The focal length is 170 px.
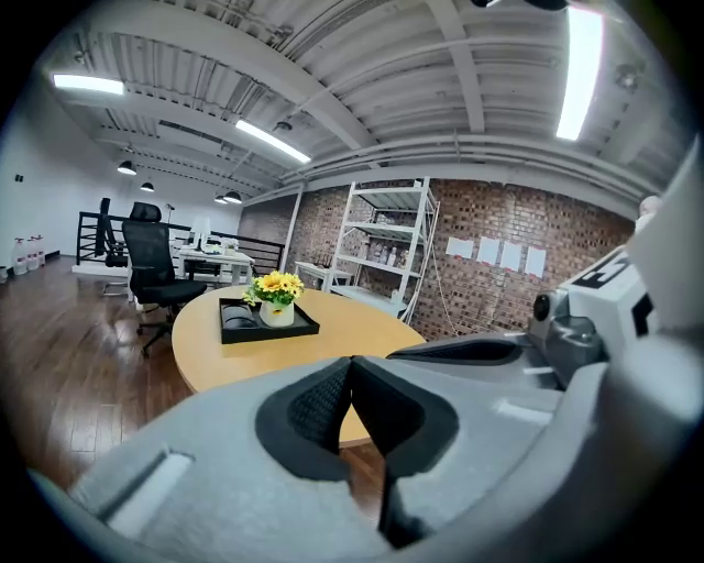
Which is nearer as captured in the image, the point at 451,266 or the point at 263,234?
the point at 451,266

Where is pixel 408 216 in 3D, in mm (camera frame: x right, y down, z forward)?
(783, -888, 2172)

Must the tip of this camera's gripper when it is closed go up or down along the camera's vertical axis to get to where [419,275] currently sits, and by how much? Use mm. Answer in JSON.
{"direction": "up", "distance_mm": 102}

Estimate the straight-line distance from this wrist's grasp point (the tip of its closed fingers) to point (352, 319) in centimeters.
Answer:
67.5

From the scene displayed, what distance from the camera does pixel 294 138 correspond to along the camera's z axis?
7.742ft

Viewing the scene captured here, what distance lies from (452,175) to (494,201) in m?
0.65

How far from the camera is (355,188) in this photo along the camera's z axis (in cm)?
276.5

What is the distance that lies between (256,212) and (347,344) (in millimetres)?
6299

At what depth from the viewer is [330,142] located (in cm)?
241.7

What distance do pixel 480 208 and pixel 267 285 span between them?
2277mm

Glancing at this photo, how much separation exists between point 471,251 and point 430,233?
53.3cm

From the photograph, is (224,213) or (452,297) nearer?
(452,297)

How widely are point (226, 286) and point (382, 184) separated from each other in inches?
133.16

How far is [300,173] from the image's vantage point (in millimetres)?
3173

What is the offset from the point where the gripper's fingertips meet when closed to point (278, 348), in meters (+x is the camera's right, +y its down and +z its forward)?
(-0.208, 0.134, 0.301)

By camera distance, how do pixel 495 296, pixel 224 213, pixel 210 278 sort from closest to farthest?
pixel 495 296
pixel 210 278
pixel 224 213

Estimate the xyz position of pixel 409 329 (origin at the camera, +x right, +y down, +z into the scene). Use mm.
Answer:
(292, 256, 804)

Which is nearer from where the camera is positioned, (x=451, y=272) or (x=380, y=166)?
(x=451, y=272)

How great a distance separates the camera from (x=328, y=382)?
0.08 meters

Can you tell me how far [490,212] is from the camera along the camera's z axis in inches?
60.47

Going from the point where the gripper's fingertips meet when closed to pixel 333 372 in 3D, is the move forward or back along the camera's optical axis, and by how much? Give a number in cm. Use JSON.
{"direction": "back", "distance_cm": 2.6}

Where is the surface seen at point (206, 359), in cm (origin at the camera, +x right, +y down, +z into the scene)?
(-32.1, 17.5, 27.3)

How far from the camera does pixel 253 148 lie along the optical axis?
2367mm

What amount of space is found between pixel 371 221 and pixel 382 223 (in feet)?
0.59

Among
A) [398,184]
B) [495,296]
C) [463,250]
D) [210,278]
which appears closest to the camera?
[495,296]

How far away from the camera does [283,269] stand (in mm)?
3855

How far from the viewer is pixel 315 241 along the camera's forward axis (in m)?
3.32
